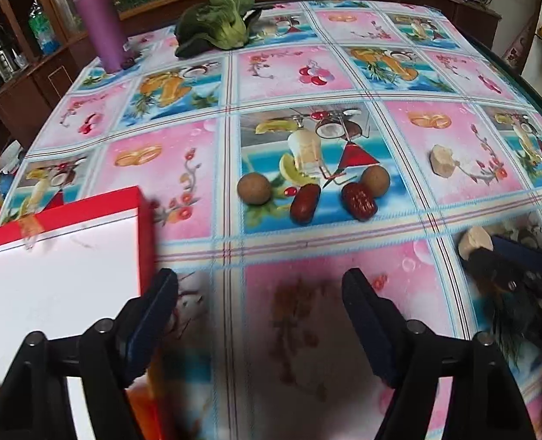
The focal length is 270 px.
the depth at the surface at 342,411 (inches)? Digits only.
4.4
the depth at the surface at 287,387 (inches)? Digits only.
4.8
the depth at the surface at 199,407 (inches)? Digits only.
4.6
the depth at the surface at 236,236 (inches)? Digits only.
6.9
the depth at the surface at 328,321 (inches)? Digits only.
5.5
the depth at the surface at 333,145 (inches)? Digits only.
8.2
